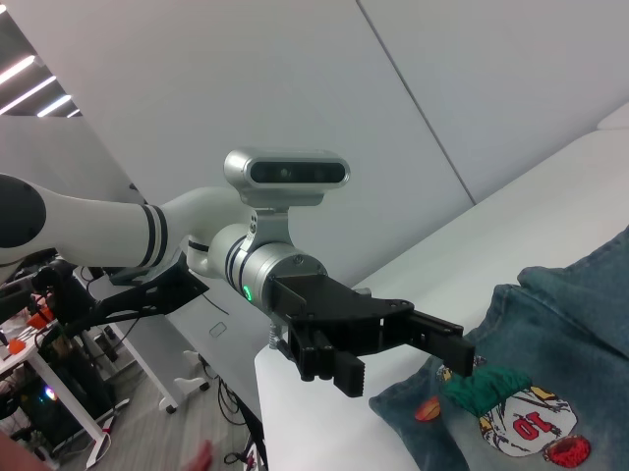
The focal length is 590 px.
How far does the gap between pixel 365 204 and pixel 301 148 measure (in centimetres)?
12.5

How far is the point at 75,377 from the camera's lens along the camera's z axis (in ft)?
11.446

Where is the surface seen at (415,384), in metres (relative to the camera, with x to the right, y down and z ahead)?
(0.081, 0.124, 0.505)

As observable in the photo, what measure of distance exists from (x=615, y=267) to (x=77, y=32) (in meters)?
0.673

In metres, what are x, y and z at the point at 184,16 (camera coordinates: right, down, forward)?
(-0.175, -0.288, 0.780)

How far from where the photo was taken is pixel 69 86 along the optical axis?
77.2 cm

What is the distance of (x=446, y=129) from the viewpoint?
87.1cm

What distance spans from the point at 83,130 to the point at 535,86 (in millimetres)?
2003

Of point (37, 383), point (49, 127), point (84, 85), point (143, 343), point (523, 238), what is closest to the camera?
point (523, 238)

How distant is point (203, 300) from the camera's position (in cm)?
163.6

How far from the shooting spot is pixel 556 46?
86.9 centimetres

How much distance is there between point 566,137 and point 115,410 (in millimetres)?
3291

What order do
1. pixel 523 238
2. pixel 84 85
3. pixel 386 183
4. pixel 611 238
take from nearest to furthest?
pixel 611 238 < pixel 523 238 < pixel 84 85 < pixel 386 183

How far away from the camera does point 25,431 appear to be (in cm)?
331.0

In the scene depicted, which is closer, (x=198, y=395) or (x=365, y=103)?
(x=365, y=103)

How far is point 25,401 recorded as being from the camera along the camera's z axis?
3266 millimetres

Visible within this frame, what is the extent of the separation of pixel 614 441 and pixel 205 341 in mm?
1401

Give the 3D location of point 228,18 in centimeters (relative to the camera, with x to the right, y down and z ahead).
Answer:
(-12.0, -29.0, 79.0)

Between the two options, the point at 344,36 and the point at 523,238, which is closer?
the point at 523,238

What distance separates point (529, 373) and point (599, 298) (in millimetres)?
73

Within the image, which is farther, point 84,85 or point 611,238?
point 84,85

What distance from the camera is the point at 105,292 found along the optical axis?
6.732ft

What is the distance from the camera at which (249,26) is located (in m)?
0.797
